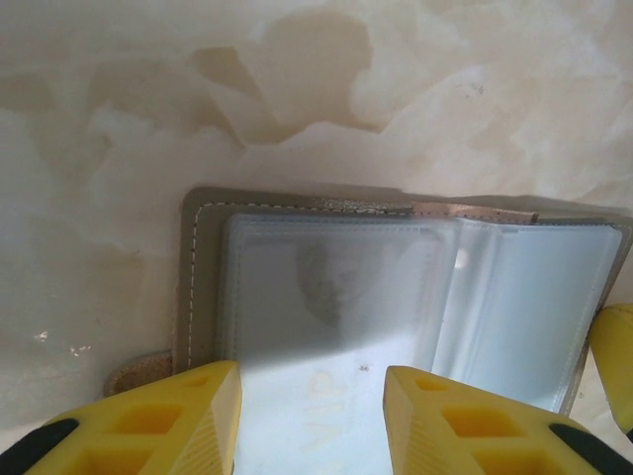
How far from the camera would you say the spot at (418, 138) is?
10.1 centimetres

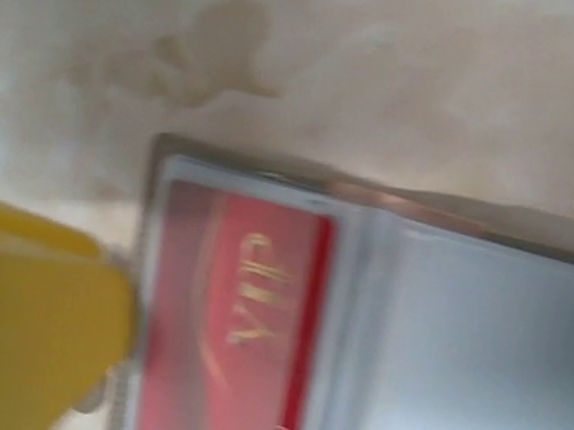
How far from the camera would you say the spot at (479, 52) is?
13.0 centimetres

